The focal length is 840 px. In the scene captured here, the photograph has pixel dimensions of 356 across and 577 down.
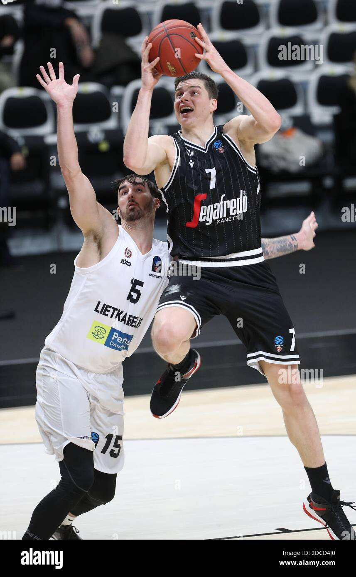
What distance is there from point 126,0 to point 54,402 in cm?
1006

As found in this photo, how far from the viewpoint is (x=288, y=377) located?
3777 mm

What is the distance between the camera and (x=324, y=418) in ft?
18.7

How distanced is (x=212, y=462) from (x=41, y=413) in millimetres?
1610

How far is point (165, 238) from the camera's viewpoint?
35.9ft

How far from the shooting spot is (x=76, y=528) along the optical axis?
3.89m

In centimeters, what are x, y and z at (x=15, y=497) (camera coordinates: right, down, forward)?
(-84, 108, 431)

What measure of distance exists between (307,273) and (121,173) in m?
2.86

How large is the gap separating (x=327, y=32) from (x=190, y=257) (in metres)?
10.4

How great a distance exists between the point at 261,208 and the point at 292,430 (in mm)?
8516

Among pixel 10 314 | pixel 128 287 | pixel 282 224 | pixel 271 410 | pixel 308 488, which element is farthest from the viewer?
pixel 282 224

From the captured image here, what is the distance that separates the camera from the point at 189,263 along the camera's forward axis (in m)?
3.88

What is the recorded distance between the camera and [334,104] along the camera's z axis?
1265 centimetres

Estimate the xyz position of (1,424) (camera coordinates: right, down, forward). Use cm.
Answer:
(-121, 93, 575)

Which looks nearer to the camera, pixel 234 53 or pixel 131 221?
pixel 131 221

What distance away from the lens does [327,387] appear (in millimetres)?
6406

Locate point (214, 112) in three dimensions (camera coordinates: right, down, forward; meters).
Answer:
(0.52, -2.48, 11.79)

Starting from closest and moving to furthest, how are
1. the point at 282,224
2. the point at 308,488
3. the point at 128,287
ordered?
the point at 128,287 < the point at 308,488 < the point at 282,224

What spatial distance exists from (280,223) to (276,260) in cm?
68

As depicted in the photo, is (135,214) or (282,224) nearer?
(135,214)

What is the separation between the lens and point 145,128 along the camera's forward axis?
3508 millimetres

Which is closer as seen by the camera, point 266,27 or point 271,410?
point 271,410
